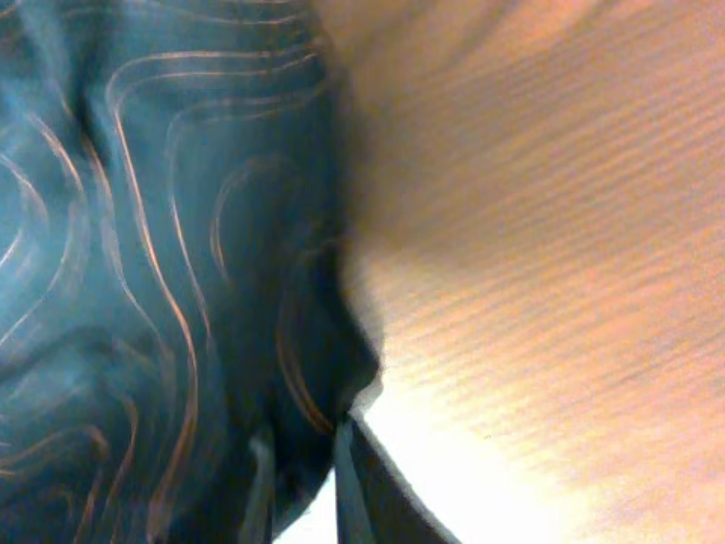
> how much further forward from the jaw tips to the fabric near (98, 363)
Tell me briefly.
Close to 6.1cm.
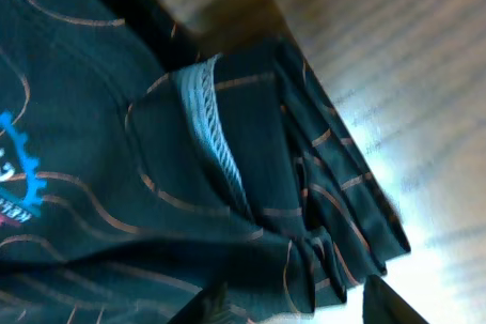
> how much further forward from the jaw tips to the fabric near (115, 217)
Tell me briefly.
Close to 3.6cm.
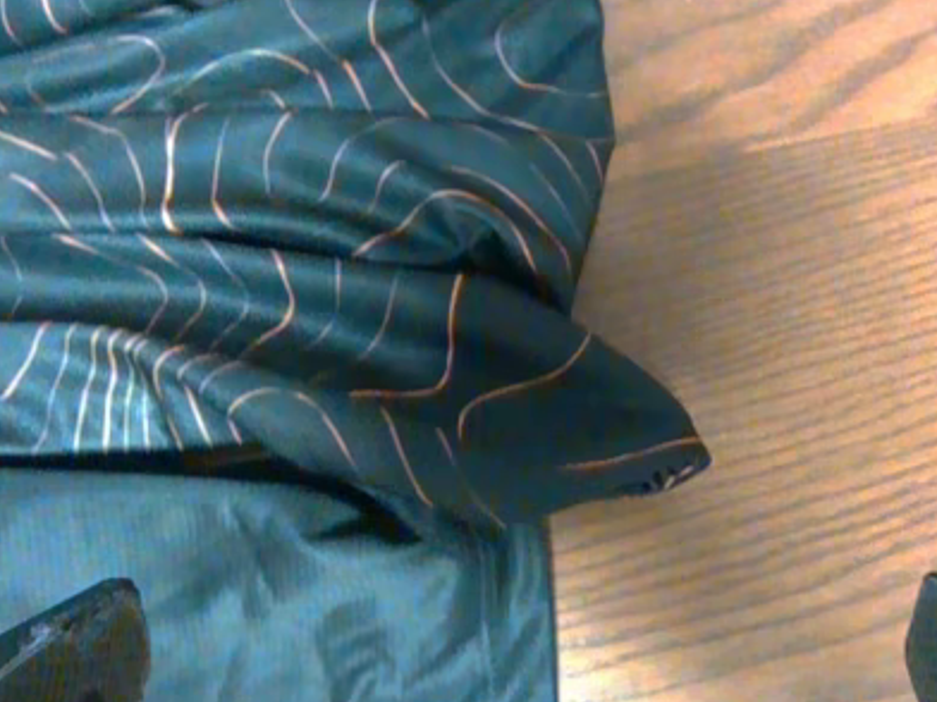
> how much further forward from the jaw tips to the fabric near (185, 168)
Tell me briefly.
Close to 16.2cm.
